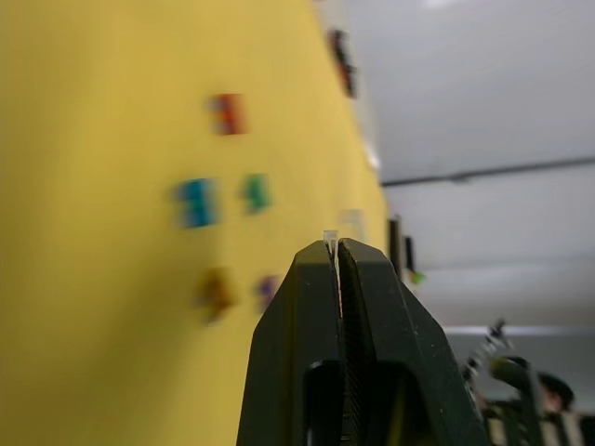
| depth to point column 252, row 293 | 202 millimetres. |
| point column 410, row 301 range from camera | 68 millimetres. |
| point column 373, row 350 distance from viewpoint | 58 millimetres. |
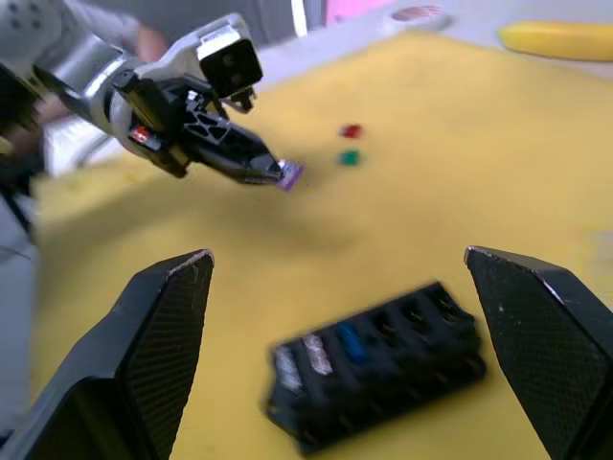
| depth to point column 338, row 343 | 175 millimetres. |
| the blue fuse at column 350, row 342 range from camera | 171 millimetres. |
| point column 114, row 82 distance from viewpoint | 221 millimetres. |
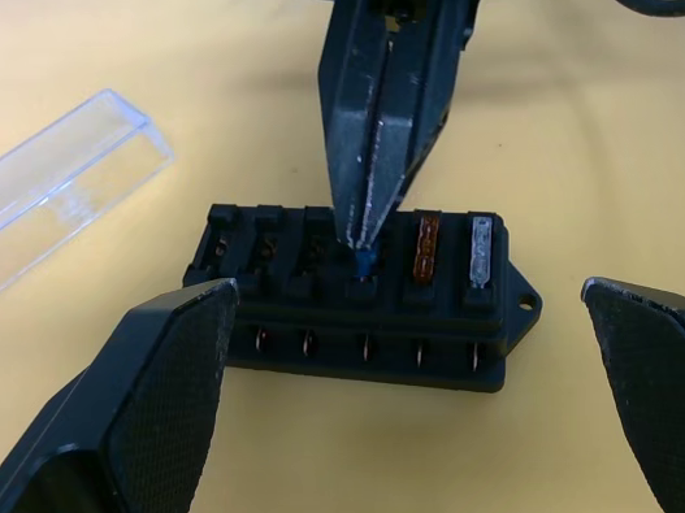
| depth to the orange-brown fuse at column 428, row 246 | 127 millimetres. |
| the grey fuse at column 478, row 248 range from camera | 124 millimetres. |
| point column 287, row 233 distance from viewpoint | 141 millimetres. |
